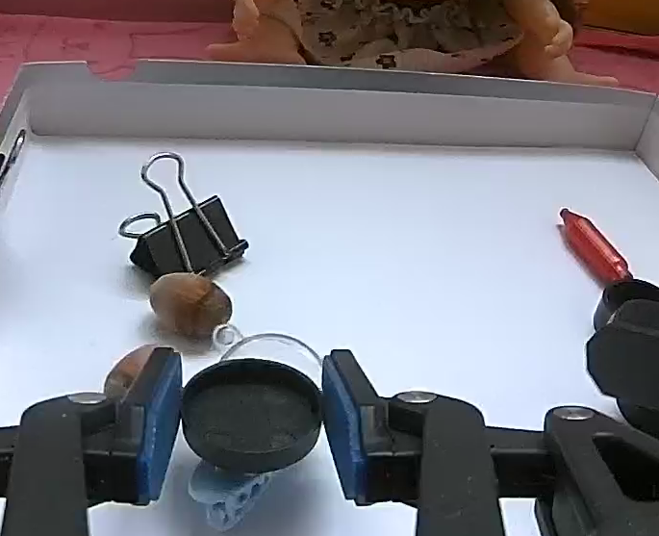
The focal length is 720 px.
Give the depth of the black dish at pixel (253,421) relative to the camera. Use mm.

Around 153 mm.

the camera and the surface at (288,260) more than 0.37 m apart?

Nope.

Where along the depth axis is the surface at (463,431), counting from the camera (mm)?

Around 98 mm.

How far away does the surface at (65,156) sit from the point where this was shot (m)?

Around 0.266 m.

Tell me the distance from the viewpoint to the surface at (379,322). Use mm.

Around 226 mm.

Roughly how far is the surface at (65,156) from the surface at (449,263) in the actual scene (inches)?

Around 6.0 in.

